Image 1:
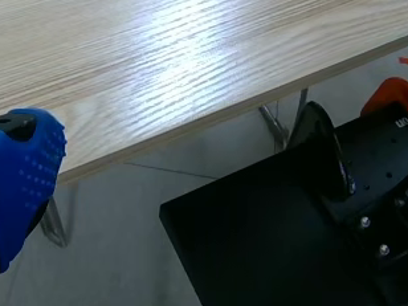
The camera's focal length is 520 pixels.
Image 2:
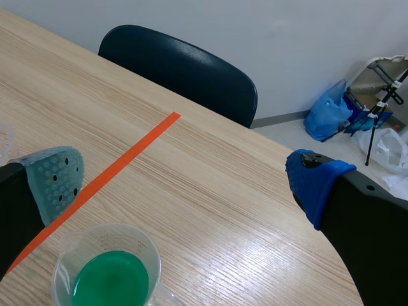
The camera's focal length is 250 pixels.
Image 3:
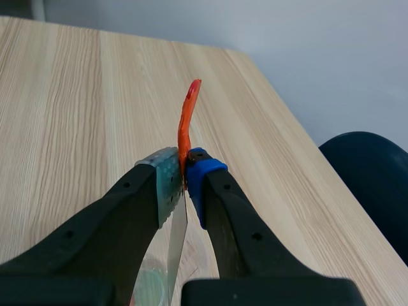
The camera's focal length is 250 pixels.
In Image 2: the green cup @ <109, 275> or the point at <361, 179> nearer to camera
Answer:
the point at <361, 179>
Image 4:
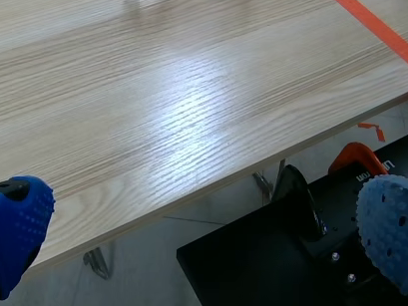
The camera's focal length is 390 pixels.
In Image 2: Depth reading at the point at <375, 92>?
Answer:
2076 mm
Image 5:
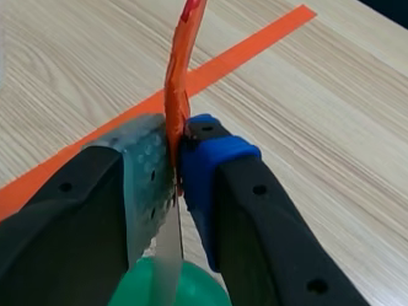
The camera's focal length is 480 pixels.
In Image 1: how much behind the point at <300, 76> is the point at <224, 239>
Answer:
199 mm
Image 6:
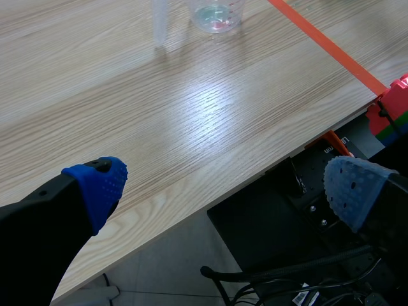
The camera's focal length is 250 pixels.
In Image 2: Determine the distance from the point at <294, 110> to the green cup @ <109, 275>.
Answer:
1721 mm
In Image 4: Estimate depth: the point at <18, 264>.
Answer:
94 mm
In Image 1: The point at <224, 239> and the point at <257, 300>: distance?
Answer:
63 mm
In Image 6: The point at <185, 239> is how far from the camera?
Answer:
923 mm
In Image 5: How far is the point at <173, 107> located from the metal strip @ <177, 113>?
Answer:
2 mm
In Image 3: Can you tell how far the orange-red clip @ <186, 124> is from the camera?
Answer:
120 mm
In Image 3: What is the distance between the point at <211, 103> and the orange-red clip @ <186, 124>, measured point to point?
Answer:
391 mm
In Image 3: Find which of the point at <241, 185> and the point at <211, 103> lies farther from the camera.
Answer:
the point at <211, 103>
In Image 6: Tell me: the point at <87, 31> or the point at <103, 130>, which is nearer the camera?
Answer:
the point at <103, 130>
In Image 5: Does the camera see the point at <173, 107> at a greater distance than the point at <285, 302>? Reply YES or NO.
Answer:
YES
